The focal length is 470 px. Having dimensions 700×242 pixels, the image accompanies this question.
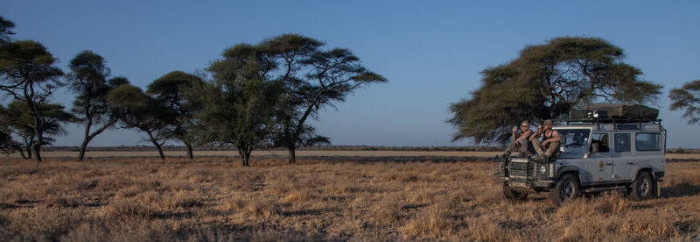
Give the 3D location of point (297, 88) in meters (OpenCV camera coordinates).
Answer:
(-3.61, -2.24, 32.09)

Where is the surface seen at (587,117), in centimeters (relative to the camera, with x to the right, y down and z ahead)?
(585, -10, 1159)

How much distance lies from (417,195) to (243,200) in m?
4.41

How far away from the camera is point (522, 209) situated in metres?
10.4

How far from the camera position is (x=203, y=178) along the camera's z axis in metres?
18.0

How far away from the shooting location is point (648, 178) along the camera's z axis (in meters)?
12.3

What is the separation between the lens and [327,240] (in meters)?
7.39

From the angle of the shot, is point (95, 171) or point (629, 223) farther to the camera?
point (95, 171)

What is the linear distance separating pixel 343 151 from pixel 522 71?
53.5m

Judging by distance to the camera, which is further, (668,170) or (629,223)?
(668,170)

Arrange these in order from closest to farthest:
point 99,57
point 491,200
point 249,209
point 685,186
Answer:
point 249,209 → point 491,200 → point 685,186 → point 99,57

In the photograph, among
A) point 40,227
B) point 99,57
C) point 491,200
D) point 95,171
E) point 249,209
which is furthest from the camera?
point 99,57

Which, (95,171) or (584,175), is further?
(95,171)

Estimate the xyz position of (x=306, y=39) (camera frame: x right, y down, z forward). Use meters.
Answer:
(-2.78, -5.19, 30.14)

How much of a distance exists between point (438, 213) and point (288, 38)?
22333mm

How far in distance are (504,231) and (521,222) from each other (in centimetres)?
152

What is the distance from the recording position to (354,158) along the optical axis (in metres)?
43.4

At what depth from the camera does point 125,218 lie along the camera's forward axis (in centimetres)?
875

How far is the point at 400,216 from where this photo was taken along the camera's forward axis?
370 inches

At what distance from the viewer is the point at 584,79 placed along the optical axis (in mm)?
27000

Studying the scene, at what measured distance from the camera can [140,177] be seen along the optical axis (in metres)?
18.0

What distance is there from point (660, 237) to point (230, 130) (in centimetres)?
2150

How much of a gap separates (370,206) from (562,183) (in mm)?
4362
